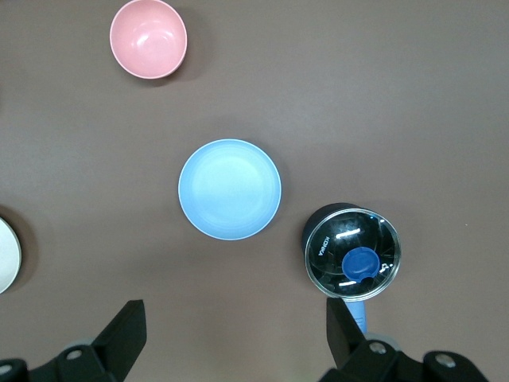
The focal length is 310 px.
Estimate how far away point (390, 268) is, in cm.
54.0
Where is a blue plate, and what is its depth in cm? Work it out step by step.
Pixel: (228, 182)
Opposite edges: (178, 189), (281, 189)
Apparent size = 281 - 178 = 103 px
Physical size ≈ 19.9 cm
Depth = focal length * physical size / apparent size = 310 * 19.9 / 103 = 59.9 cm
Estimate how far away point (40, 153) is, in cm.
61.6
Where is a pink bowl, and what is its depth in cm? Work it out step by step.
Pixel: (147, 32)
Opposite edges: (110, 39), (186, 39)
Apparent size = 186 - 110 = 76 px
Physical size ≈ 13.6 cm
Depth = focal length * physical size / apparent size = 310 * 13.6 / 76 = 55.5 cm
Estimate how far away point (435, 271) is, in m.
0.63
